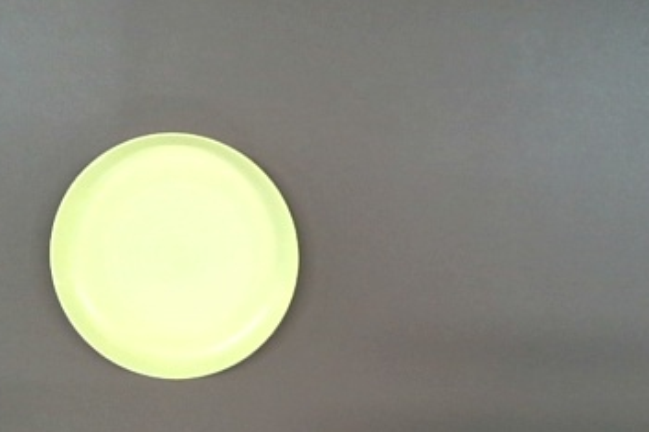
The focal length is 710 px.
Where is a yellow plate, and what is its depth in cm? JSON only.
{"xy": [175, 254], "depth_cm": 54.2}
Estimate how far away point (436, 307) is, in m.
0.557
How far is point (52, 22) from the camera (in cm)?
51.5
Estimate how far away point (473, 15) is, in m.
0.519
